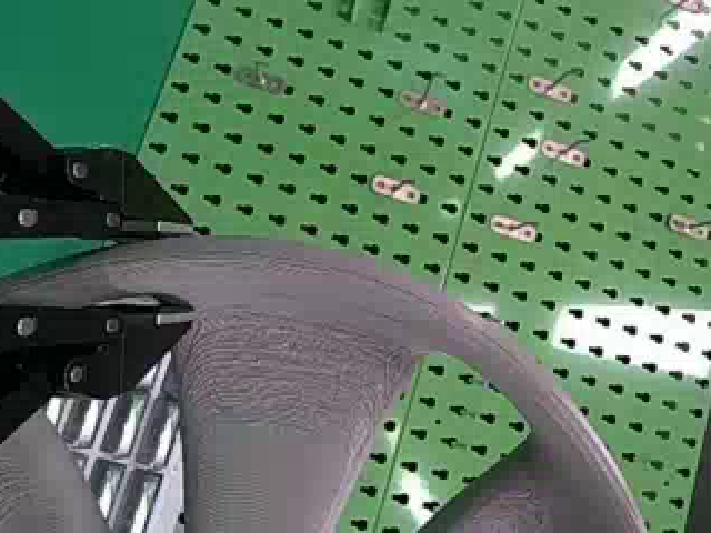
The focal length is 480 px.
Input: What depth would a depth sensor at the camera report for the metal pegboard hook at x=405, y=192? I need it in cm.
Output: About 73.3 cm
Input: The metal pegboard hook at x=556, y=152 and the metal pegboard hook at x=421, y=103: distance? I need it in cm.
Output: About 23.2 cm
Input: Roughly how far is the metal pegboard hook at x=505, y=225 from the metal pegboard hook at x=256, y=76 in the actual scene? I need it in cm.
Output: About 44.1 cm
